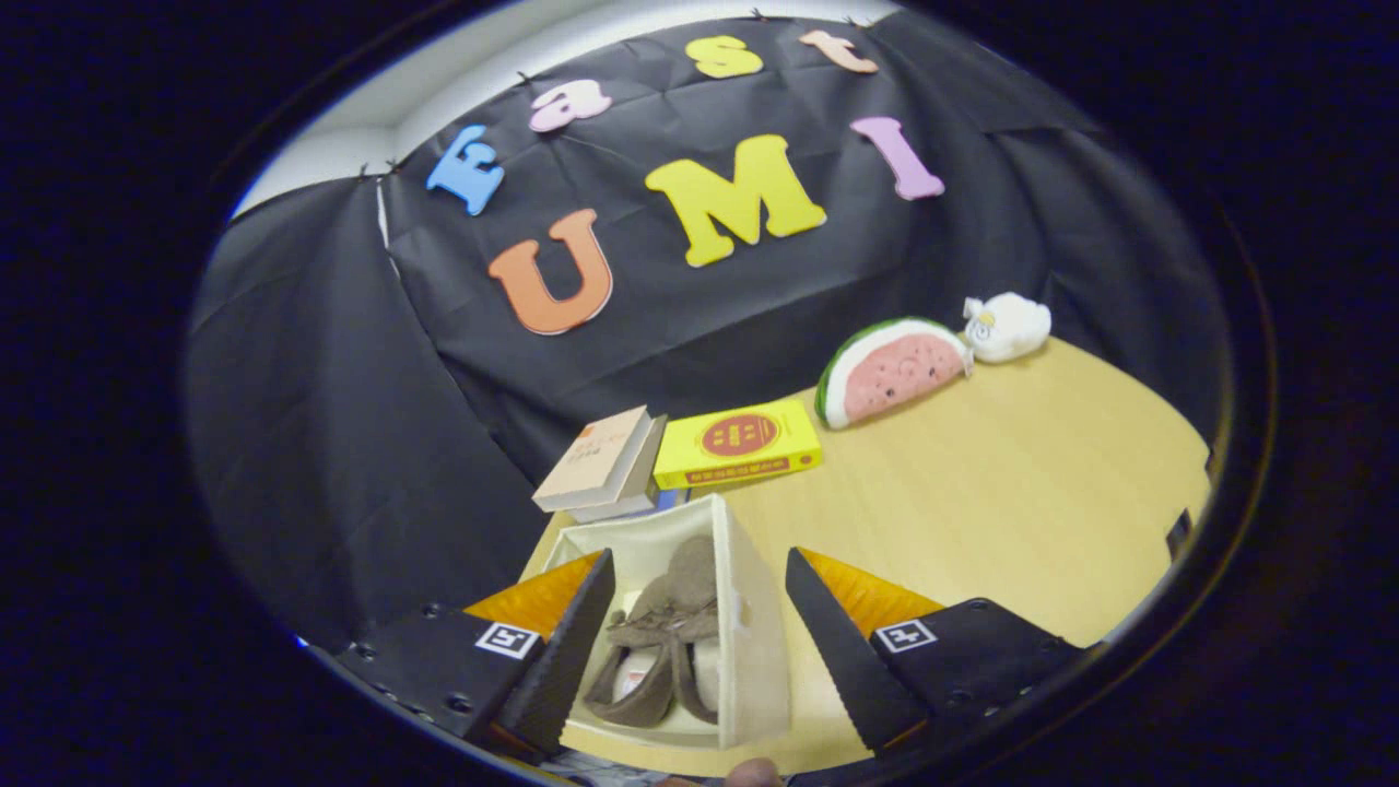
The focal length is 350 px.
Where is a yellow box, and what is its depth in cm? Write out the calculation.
Pixel: (755, 441)
Edge pixels: (656, 460), (814, 430)
Apparent size = sqrt((814 - 656)^2 + (460 - 430)^2) = 161 px
Real size: about 26.8 cm
Depth = focal length * real size / apparent size = 350 * 26.8 / 161 = 58.3 cm
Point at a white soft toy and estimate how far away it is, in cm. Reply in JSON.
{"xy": [998, 340], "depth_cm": 48.8}
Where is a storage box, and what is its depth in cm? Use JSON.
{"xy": [643, 539], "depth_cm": 33.5}
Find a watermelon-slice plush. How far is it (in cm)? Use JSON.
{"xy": [905, 356], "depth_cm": 52.8}
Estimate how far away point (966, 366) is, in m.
0.527
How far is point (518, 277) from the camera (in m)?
0.784
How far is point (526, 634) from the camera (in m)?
0.065
